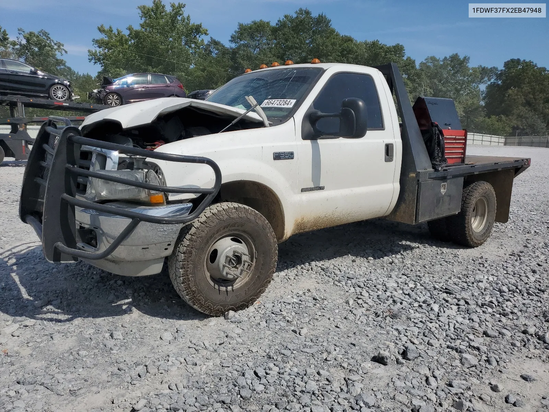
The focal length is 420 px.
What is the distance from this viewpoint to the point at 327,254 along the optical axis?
16.1 ft

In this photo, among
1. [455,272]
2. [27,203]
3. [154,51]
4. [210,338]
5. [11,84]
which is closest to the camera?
[210,338]

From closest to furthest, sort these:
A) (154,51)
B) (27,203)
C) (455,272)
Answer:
1. (27,203)
2. (455,272)
3. (154,51)

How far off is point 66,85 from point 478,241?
14.8m

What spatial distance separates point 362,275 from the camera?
4.25m

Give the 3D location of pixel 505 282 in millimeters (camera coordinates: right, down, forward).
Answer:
(2264, 752, 4137)

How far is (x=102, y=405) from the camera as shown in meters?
2.23

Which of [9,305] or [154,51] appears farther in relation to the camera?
[154,51]

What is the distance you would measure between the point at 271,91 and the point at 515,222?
17.0ft

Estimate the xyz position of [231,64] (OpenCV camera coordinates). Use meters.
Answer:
(-5.71, -18.90, 56.31)

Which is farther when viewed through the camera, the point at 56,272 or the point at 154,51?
the point at 154,51

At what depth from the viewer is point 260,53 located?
57.9 metres

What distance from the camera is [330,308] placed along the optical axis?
137 inches

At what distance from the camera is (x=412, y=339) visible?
9.84 ft

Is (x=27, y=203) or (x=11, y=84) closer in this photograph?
(x=27, y=203)

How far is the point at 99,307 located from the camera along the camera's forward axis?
337 centimetres

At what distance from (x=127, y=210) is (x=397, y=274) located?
2.84 metres

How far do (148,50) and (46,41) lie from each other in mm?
24078

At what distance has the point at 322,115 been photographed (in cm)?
358

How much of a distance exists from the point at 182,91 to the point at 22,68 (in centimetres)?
670

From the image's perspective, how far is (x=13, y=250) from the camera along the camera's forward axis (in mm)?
4699

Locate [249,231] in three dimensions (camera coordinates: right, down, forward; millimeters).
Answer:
(-191, 199, 3244)

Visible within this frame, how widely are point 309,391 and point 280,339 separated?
614 mm
